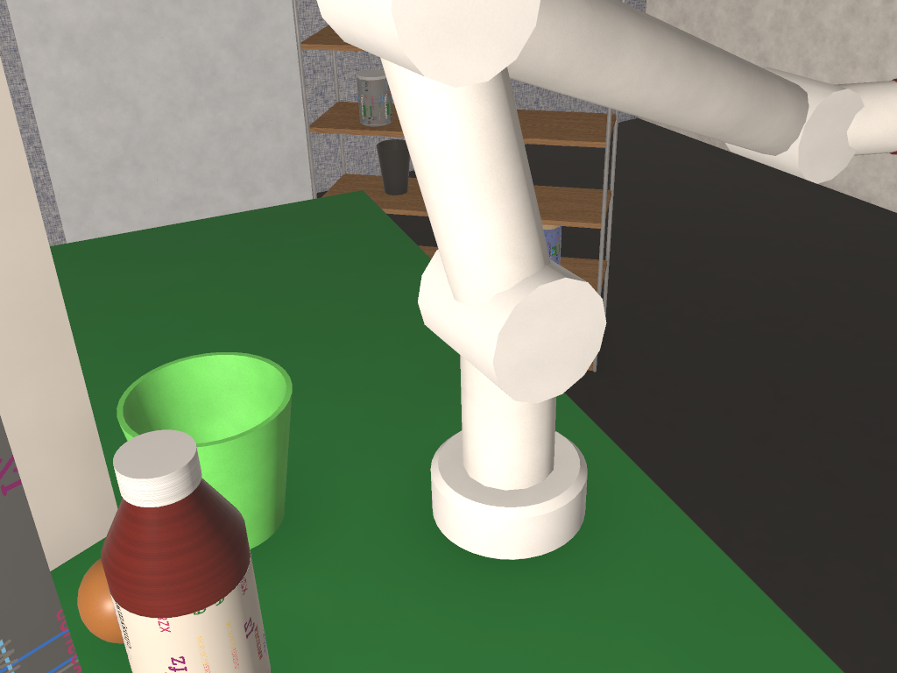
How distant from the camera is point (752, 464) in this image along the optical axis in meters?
1.943

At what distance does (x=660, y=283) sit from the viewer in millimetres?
2654

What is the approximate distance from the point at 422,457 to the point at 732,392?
68.43 inches

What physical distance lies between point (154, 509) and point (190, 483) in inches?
0.62

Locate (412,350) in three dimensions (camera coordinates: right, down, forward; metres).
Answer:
(-0.026, 0.010, 0.680)

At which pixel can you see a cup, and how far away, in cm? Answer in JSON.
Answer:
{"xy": [220, 412], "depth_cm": 53.5}

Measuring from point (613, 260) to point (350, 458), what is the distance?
2.301m

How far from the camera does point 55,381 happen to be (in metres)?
0.464

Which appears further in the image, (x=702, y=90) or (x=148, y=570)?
(x=702, y=90)

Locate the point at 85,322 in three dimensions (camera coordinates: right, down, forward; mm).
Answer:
(-278, -11, 730)

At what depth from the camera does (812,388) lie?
7.148 feet

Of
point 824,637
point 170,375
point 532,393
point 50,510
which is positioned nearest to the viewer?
point 532,393

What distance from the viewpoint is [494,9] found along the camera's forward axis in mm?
349

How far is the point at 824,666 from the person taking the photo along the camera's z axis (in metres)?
0.429

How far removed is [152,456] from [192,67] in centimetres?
226.2

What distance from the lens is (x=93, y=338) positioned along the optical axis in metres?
0.707

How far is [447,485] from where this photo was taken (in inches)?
19.40
